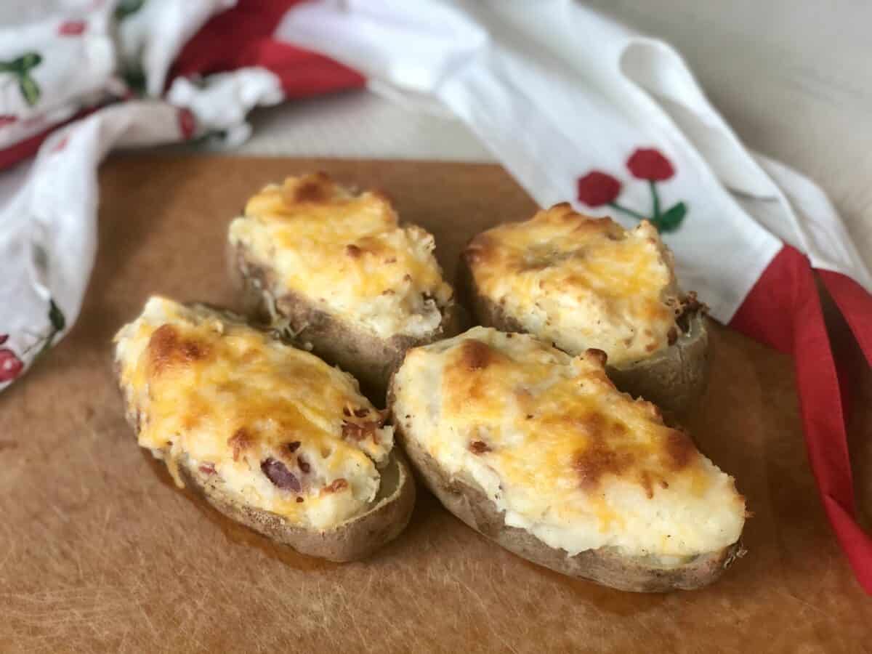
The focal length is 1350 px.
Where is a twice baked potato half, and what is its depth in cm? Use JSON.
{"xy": [563, 463], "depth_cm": 38.3}
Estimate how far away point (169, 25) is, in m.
0.56
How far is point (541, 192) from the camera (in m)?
0.54
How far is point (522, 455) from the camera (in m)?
0.39
